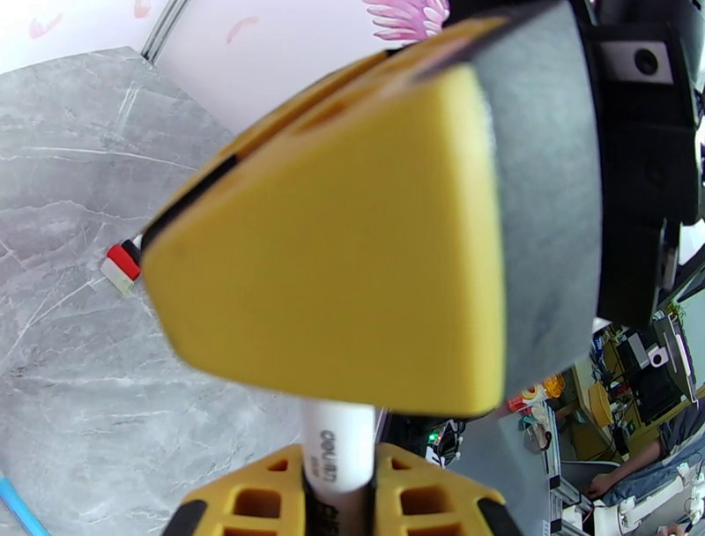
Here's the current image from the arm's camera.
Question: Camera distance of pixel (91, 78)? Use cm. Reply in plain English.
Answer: The z-distance from the camera to pixel (91, 78) is 40.7 centimeters.

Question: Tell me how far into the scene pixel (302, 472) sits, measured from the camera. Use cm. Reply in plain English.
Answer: Looking through the camera, pixel (302, 472) is about 7.2 centimeters away.

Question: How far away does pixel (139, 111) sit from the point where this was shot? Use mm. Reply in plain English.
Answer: In this image, the depth of pixel (139, 111) is roughly 449 millimeters.

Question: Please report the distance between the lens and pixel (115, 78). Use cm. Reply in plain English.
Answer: The distance between the lens and pixel (115, 78) is 44.8 centimeters.

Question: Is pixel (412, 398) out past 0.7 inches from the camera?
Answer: yep

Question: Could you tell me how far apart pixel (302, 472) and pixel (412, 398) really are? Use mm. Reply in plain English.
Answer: A string stretched from pixel (302, 472) to pixel (412, 398) would measure 52 millimeters.

